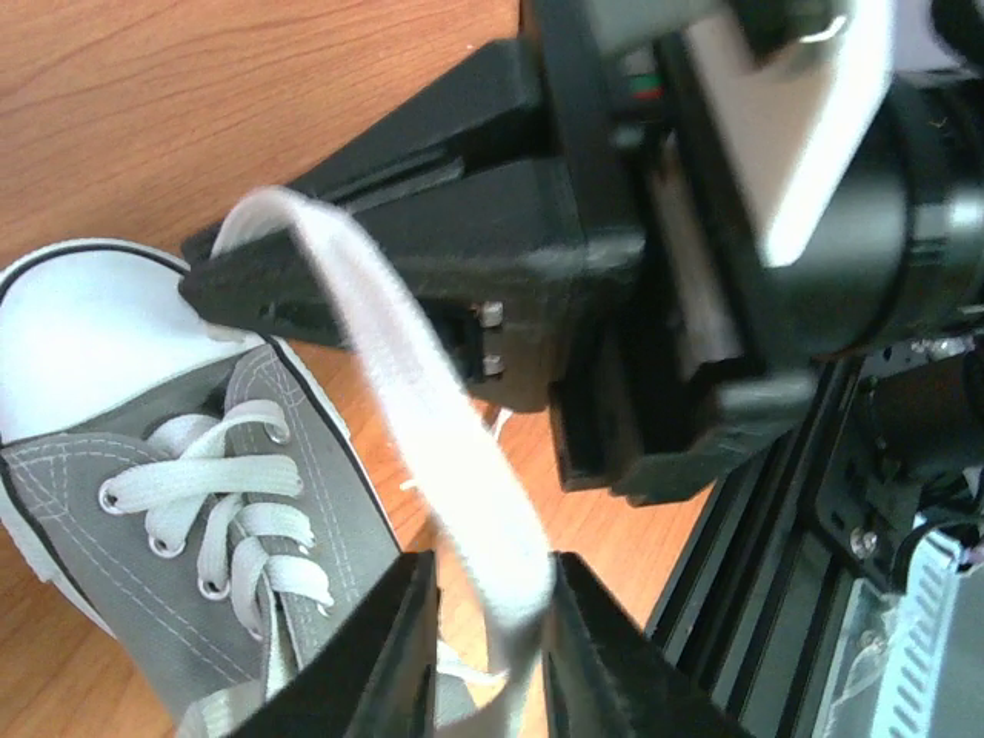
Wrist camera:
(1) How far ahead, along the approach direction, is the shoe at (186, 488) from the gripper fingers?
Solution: The shoe at (186, 488): 4.7 cm.
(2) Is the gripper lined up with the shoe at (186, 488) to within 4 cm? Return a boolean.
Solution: false
